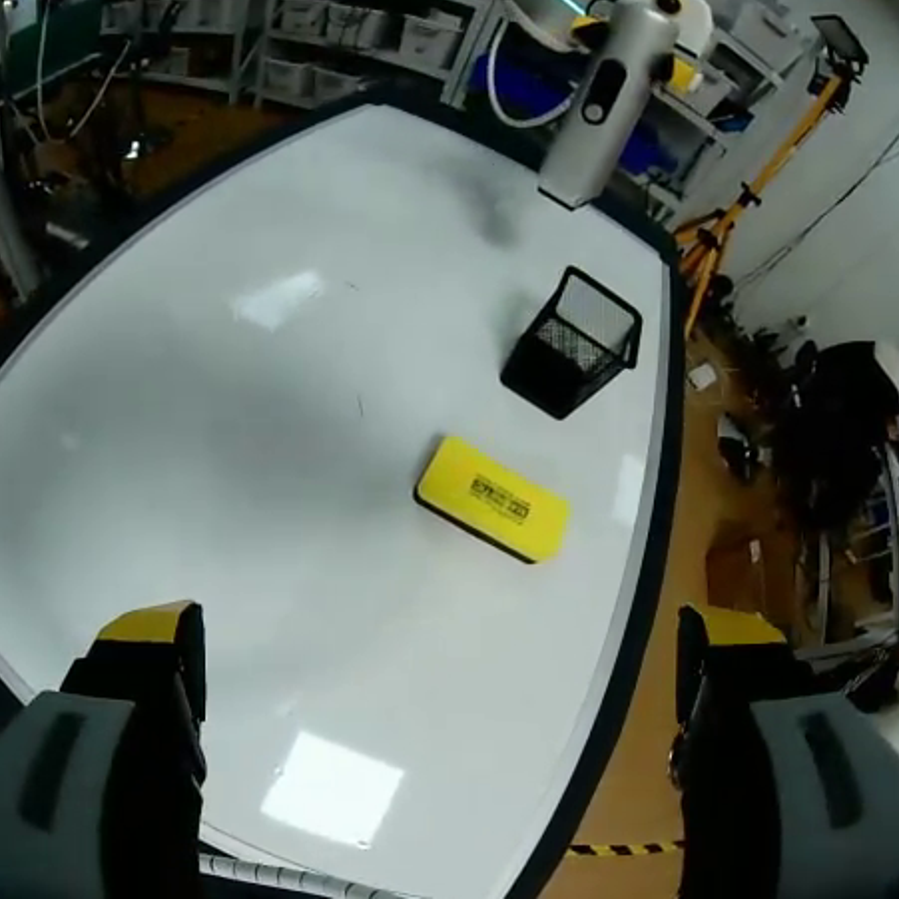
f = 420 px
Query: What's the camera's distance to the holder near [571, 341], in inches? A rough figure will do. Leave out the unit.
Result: 12
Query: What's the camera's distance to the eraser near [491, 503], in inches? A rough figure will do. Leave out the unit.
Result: 11
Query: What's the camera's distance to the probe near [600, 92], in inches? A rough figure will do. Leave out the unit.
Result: 8
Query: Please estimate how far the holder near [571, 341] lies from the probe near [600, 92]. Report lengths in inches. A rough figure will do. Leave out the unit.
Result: 8
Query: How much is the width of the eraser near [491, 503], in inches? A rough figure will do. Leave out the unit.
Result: 2
